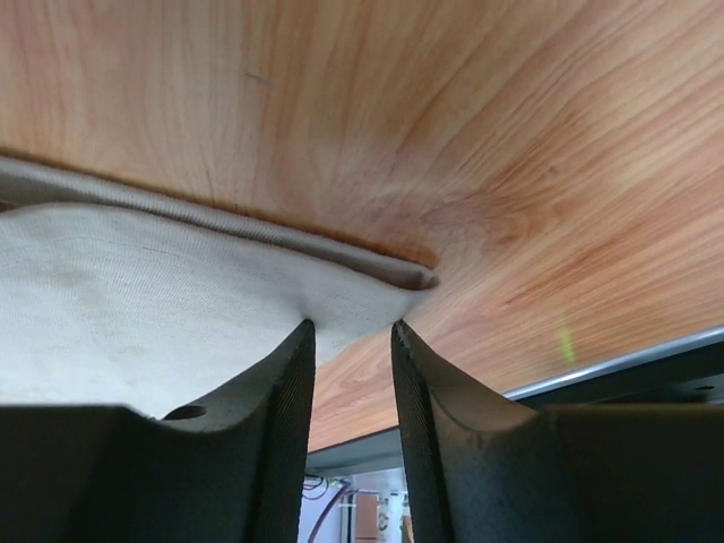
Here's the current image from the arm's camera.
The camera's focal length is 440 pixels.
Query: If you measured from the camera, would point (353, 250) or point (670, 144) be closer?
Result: point (670, 144)
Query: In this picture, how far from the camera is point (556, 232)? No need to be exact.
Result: approx. 4 in
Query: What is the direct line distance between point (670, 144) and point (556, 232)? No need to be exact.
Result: approx. 1 in
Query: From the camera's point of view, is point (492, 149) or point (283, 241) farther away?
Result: point (283, 241)
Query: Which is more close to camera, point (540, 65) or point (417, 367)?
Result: point (540, 65)
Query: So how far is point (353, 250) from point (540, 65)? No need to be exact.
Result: approx. 2 in
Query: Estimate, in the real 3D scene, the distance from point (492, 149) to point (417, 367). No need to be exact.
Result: approx. 2 in
